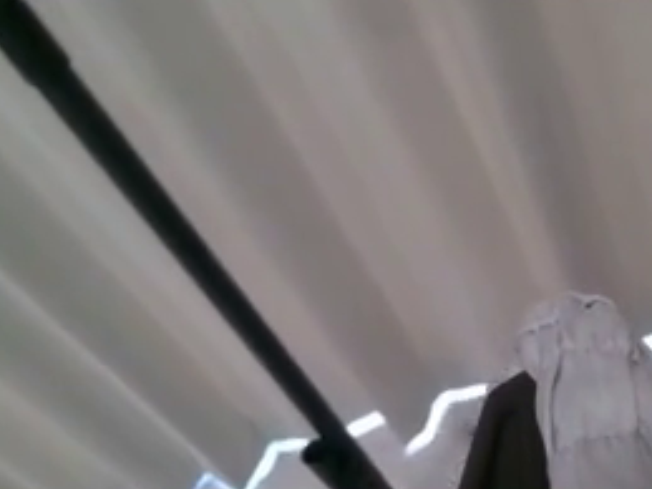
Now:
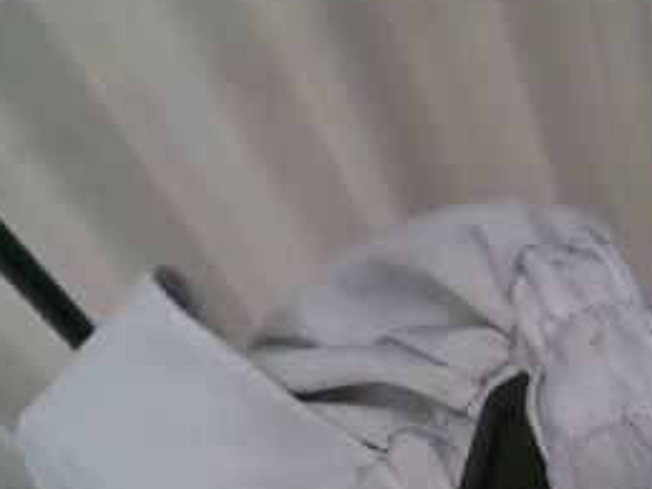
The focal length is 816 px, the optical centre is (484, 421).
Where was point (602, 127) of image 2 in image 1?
out of view
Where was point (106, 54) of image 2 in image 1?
[238, 0]
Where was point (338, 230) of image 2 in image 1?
[458, 186]
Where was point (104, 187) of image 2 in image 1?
[229, 137]
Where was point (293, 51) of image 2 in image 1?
out of view
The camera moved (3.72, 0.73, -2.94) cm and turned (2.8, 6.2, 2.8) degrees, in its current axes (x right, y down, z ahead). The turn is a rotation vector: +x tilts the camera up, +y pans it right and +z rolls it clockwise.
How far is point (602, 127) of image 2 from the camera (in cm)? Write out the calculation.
Same point in image 1: out of view, so can't triangulate
Estimated depth ≈ 122.1 cm
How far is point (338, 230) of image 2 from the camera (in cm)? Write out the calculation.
Same point in image 1: (458, 186)
Lens distortion: small
Corrected for the turn = (458, 186) rotated by (-2.8, -6.2, -2.8) degrees = (359, 230)
Shift in x = 359 - 338 = 21 px
Pixels from centre = 359 - 484 = -125 px
Depth = (focal length × move right - pixels from centre × move ahead) / shift = (816 × 3.72 - (-125) × (-2.94)) / 21 = (3035.52 - 367.5) / 21 = 2668.02 / 21 = 127.0 cm
